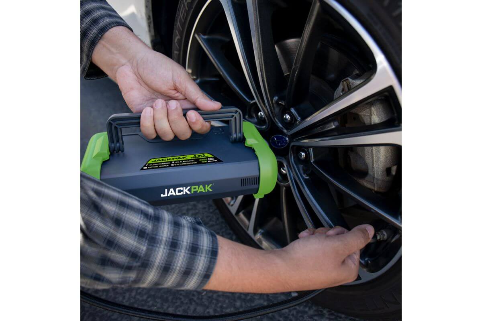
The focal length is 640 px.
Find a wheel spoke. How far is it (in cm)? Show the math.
Location: (356, 139)
Edge pixels: (293, 144), (401, 135)
Span in pixels = √((401 − 293)² + (144 − 135)²) = 108 px
True span ≈ 14.6 cm
Depth = focal length × true span ÷ span in pixels = 640 × 14.6 ÷ 108 = 86.5 cm
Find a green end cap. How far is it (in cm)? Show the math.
Location: (262, 159)
Edge pixels: (250, 123), (270, 191)
Span in pixels = √((270 − 250)² + (191 − 123)²) = 71 px
True span ≈ 10.8 cm
Depth = focal length × true span ÷ span in pixels = 640 × 10.8 ÷ 71 = 97.4 cm
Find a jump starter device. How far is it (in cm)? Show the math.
Location: (183, 161)
Edge pixels: (83, 158), (275, 162)
Span in pixels = √((275 − 83)² + (162 − 158)²) = 192 px
True span ≈ 28.4 cm
Depth = focal length × true span ÷ span in pixels = 640 × 28.4 ÷ 192 = 94.7 cm
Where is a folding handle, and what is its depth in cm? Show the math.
Location: (135, 122)
Edge pixels: (107, 129), (242, 118)
Span in pixels = √((242 − 107)² + (129 − 118)²) = 135 px
True span ≈ 19.8 cm
Depth = focal length × true span ÷ span in pixels = 640 × 19.8 ÷ 135 = 93.9 cm
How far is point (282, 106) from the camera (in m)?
0.998
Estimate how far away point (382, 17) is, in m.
0.768
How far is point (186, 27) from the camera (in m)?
1.108
